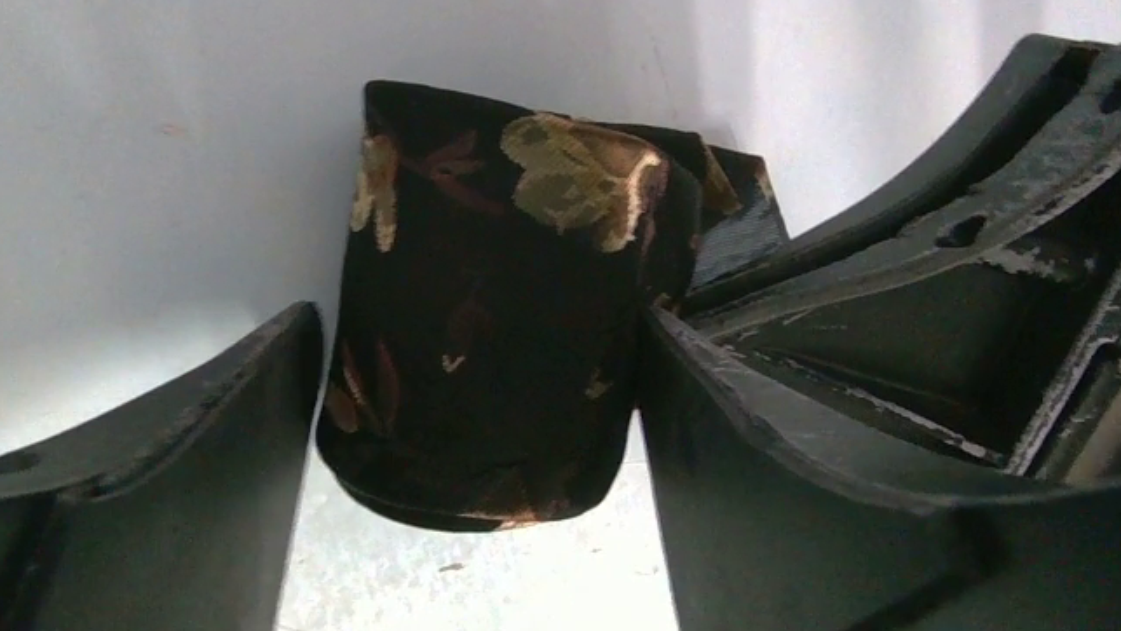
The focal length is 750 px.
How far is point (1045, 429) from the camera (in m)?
0.14
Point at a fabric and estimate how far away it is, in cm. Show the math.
Position in the image: (530, 220)
Opposite edges: (500, 526), (572, 119)
Size in the image = √((572 - 500)² + (526 - 119)²) = 413 px
True size ≈ 7.1 cm
Distance from the camera = focal length · true size / size in the image = 750 · 7.1 / 413 = 12.9 cm
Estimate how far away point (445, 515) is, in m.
0.13
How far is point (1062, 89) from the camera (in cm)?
15.5
